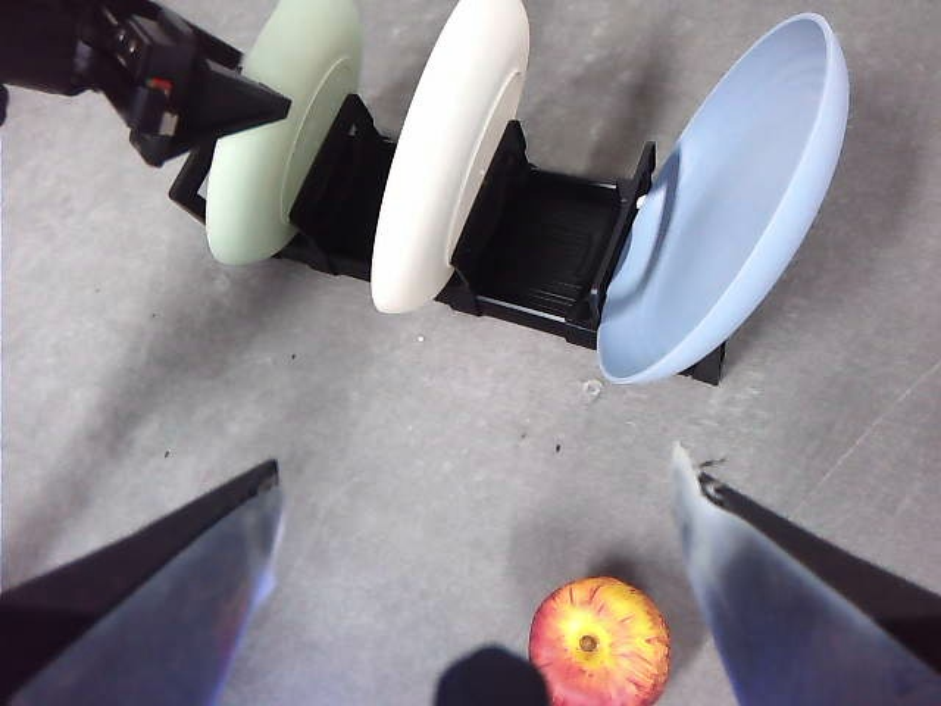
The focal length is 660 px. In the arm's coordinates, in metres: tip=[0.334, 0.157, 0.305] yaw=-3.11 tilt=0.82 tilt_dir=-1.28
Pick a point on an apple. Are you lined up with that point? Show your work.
Apple: pixel (602, 642)
Where the gripper would land, going straight down: (597, 582)
Gap right in the picture ≈ 0.001 m
Gap up in the picture ≈ -0.028 m
Picture right, in the arm's axes = (cos(yaw), sin(yaw)) = (cos(-3.11), sin(-3.11)) = (-1.000, -0.032)
Picture up, in the arm's axes = (-sin(yaw), cos(yaw)) = (0.032, -1.000)
Move = gap right × picture right + gap up × picture up = 0.001 × (-1.000, -0.032) + (-0.028) × (0.032, -1.000) = (-0.002, 0.028) m
Goal = tip + move = (0.334, 0.157) + (-0.002, 0.028) = (0.332, 0.185) m
Length of the move = √((-0.002)² + 0.028²) = 0.028 m
Lined up (within 0.02 m)? 0.028 ≥ 0.02, so no
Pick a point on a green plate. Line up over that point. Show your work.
Green plate: pixel (281, 133)
Where the gripper would land, going straight down: (597, 582)
Gap right in the picture ≈ -0.161 m
Gap up in the picture ≈ 0.247 m
Picture right, in the arm's axes = (cos(yaw), sin(yaw)) = (cos(-3.11), sin(-3.11)) = (-1.000, -0.032)
Picture up, in the arm's axes = (-sin(yaw), cos(yaw)) = (0.032, -1.000)
Move = gap right × picture right + gap up × picture up = -0.161 × (-1.000, -0.032) + 0.247 × (0.032, -1.000) = (0.169, -0.242) m
Goal = tip + move = (0.334, 0.157) + (0.169, -0.242) = (0.503, -0.085) m
Length of the move = √(0.169² + (-0.242)²) = 0.295 m
Already lined up (within 0.02 m)? 0.295 ≥ 0.02, so no
